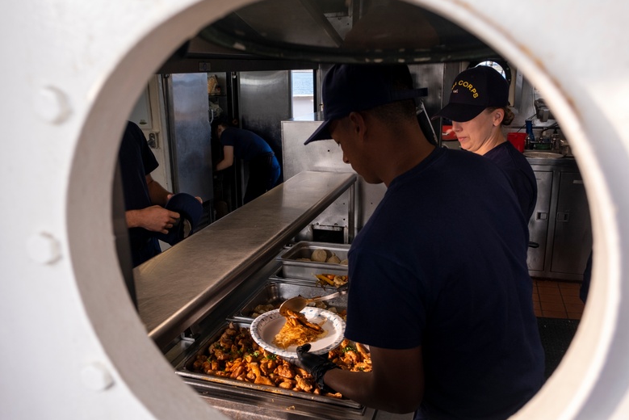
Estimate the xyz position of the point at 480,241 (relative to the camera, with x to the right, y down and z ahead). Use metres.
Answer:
(0.44, 0.08, 1.42)

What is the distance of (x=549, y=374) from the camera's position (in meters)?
3.53

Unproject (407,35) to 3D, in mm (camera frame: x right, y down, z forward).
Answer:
(251, -469, 1459)

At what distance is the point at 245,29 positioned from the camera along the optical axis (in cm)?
141

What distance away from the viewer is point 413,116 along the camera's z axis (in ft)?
5.26

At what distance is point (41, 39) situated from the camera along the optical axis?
65 centimetres

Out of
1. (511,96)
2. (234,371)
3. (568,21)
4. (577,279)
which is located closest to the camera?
(568,21)

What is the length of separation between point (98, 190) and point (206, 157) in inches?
234

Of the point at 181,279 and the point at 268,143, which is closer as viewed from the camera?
the point at 181,279

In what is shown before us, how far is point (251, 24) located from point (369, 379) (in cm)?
105

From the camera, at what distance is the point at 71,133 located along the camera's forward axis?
2.16 feet

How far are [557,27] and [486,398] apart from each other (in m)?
1.25

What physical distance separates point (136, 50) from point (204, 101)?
589 centimetres

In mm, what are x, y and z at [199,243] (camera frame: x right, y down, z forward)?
(-421, 123, 1965)

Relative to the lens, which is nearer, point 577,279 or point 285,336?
point 285,336

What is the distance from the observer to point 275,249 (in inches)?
83.7

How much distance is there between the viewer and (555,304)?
4.83 m

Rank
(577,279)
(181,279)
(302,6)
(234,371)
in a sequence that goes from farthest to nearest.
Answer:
(577,279) > (234,371) > (181,279) > (302,6)

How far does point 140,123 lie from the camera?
5712mm

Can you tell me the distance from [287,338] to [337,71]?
1.07m

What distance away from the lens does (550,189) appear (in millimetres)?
5131

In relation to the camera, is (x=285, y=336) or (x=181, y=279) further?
(x=285, y=336)

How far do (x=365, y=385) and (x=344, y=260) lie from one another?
1.72 meters
